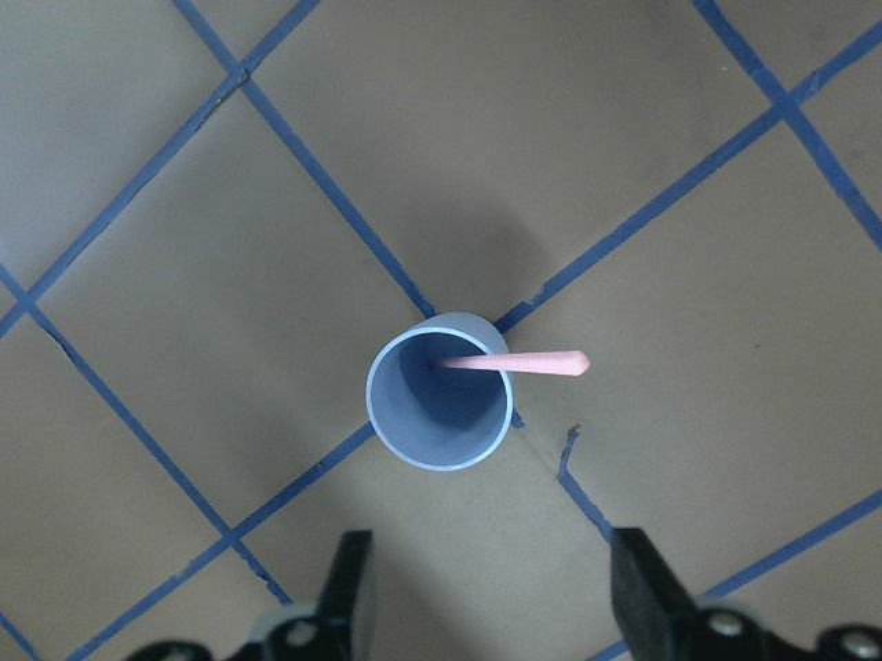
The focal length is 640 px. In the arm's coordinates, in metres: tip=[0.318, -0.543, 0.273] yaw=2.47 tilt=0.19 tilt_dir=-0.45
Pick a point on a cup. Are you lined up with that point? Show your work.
Cup: at (441, 394)
Where the gripper would land: (538, 355)
Error right in the image ≈ -0.063 m
Error up in the image ≈ -0.024 m
Image right, in the arm's axes = (cos(yaw), sin(yaw)) = (cos(2.47), sin(2.47)) = (-0.783, 0.622)
Image up, in the arm's axes = (-sin(yaw), cos(yaw)) = (-0.622, -0.783)
Move = error right · image right + error up · image up = -0.063 · (-0.783, 0.622) + (-0.024) · (-0.622, -0.783) = (0.064, -0.020) m
Target = tip + move = (0.318, -0.543) + (0.064, -0.020) = (0.382, -0.563) m
Distance to move = √(0.064² + (-0.020)²) = 0.067 m
Lined up (within 0.02 m)? 0.067 ≥ 0.02, so no
